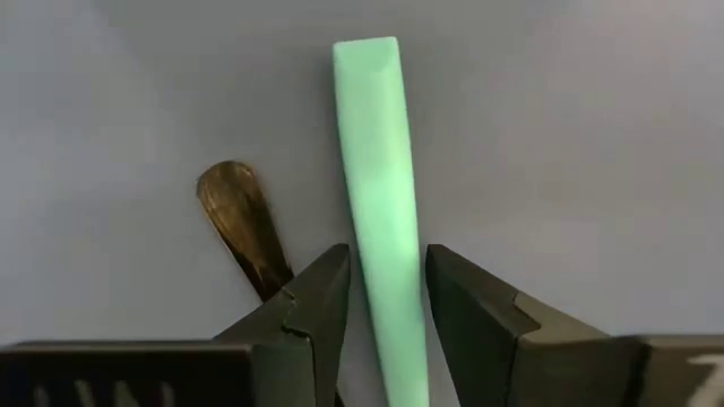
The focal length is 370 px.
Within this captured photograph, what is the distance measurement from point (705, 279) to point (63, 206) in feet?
0.61

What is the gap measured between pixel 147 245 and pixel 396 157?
0.215 ft

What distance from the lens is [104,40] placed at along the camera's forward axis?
91 millimetres

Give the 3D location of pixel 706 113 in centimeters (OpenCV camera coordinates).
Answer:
(11.2, -2.9, 11.9)

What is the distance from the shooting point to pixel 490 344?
68 mm

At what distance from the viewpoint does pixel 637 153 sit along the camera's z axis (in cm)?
11.4

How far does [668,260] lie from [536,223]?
47mm

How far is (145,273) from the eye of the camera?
0.09 m

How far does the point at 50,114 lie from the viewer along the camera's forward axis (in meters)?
0.09

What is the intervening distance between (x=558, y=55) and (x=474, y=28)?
28 millimetres

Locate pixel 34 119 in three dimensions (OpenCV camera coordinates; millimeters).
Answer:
(-79, -20, 88)

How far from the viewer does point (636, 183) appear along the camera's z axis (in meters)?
0.11

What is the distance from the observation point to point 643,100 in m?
0.12

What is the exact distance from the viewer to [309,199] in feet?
0.32

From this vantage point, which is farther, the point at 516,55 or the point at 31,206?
the point at 516,55

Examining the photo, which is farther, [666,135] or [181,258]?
[666,135]
